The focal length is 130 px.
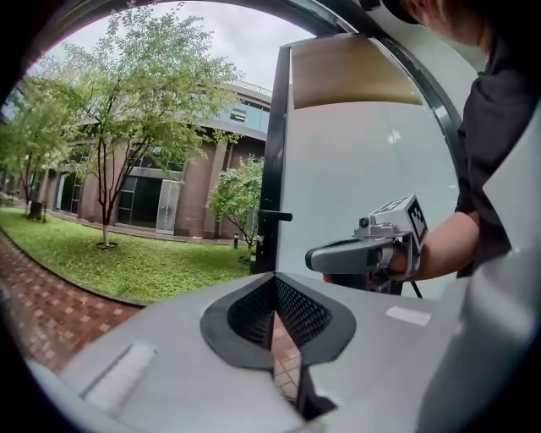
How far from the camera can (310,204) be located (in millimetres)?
497

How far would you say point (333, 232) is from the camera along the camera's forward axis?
0.445 metres

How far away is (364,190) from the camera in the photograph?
1.306 feet

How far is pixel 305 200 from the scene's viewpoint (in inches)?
20.01

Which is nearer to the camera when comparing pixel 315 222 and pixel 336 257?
pixel 336 257

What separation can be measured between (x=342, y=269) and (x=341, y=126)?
588 millimetres

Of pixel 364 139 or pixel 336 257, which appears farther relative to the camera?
pixel 364 139

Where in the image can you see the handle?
(276, 216)

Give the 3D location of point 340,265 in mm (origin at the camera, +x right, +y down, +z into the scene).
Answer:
(79, 59, 132)

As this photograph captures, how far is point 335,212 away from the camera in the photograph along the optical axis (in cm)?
44.8

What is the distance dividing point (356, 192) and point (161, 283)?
2.522 meters

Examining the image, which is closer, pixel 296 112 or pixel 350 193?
pixel 350 193

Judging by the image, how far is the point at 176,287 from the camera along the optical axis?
58.33 inches

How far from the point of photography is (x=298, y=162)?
53.4 cm

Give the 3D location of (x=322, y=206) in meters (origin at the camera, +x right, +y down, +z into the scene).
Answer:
(0.197, -0.032, 0.473)

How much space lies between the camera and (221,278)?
82.58 inches

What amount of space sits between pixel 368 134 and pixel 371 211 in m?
0.317

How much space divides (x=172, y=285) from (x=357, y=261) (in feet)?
7.760
